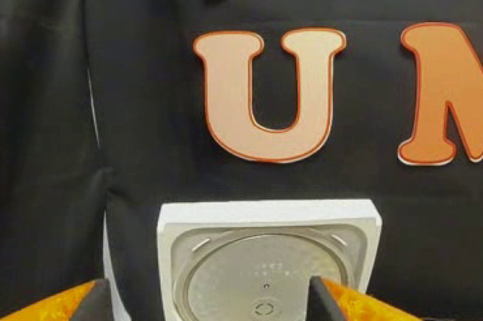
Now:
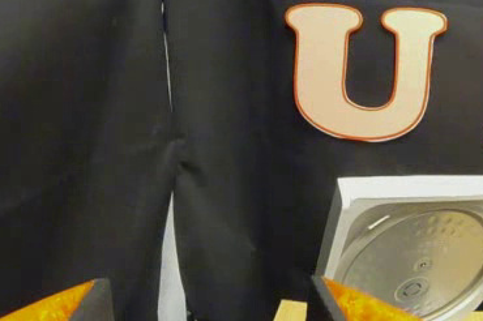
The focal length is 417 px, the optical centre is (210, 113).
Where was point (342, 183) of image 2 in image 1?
[165, 209]
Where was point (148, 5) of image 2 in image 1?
[67, 42]
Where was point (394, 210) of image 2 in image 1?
[214, 235]
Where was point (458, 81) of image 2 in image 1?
[364, 97]
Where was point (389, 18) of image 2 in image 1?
[288, 41]
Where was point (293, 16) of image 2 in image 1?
[200, 45]
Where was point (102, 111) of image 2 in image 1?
[21, 143]
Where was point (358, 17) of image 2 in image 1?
[259, 42]
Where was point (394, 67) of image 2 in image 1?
[297, 88]
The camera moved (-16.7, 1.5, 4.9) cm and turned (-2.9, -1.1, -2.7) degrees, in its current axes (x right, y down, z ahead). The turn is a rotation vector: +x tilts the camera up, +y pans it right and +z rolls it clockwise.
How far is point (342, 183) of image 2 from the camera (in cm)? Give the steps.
Match in image 1: (165, 209)
Lens distortion: too large to triangulate
Depth by eye ≈ 37.8 cm
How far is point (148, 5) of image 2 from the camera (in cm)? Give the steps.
Match in image 1: (67, 42)
Lens distortion: too large to triangulate
Depth by eye ≈ 85.1 cm
